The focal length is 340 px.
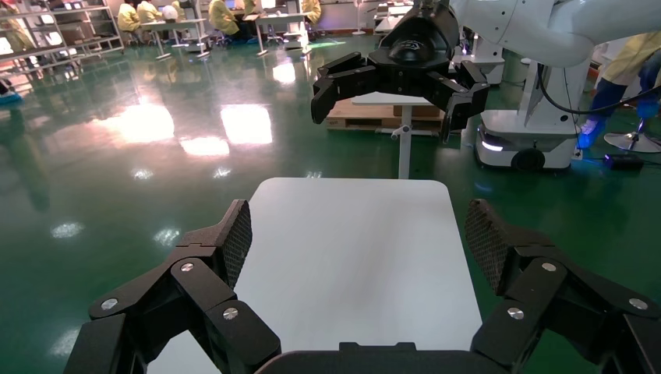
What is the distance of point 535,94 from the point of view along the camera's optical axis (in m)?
1.73

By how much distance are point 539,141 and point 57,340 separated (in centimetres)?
241.4

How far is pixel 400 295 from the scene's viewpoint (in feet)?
2.07

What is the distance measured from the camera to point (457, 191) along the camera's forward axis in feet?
6.05

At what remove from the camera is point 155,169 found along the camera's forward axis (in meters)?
2.38

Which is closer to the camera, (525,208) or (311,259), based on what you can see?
(311,259)

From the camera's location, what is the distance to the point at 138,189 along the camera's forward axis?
217.2 centimetres

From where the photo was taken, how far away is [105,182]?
2247 millimetres

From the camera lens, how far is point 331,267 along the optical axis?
0.69 metres

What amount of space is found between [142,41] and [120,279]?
18.348ft

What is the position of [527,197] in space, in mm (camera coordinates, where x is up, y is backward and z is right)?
(-34, -1789, 1040)

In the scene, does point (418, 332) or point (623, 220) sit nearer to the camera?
point (418, 332)

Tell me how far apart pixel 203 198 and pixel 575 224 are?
2.01 metres

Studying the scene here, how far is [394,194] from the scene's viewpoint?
915 mm

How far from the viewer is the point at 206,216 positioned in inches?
76.10

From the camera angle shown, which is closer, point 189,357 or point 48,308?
point 189,357

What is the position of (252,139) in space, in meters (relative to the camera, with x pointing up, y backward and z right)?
(0.417, -2.756, -0.643)

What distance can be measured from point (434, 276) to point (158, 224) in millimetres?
1682

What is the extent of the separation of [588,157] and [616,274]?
1.08 m

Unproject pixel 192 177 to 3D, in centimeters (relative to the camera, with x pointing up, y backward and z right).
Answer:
(9.4, -228.2, -93.8)

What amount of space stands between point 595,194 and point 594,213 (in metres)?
0.19
